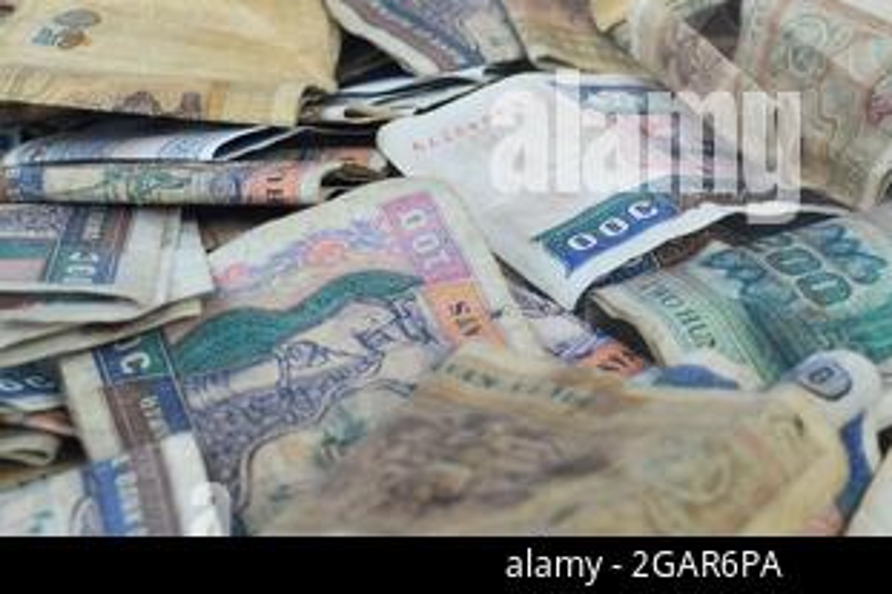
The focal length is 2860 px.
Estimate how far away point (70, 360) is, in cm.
69.0
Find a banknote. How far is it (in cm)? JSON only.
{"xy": [580, 460], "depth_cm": 62.5}
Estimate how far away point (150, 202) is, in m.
0.741
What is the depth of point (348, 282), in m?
0.731
